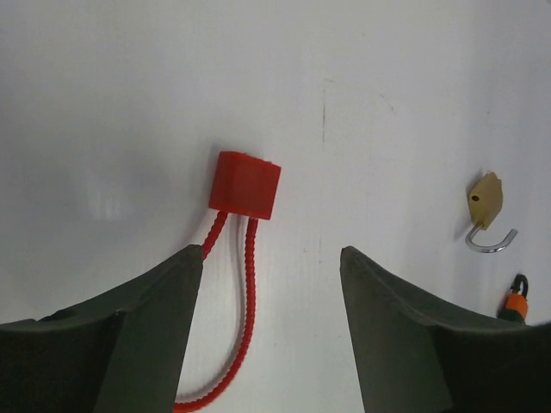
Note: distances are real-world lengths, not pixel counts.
(1) What's the spatial distance between point (389, 261) and point (463, 197)?
Solution: 5.2 in
(2) What's the spatial distance between point (163, 81) and point (98, 231)?
Solution: 3.0 in
(3) What's the spatial distance between point (279, 376) and point (149, 255)?
Solution: 4.8 in
(4) Next: depth of point (443, 257) minus depth of point (163, 81).
Solution: 6.8 in
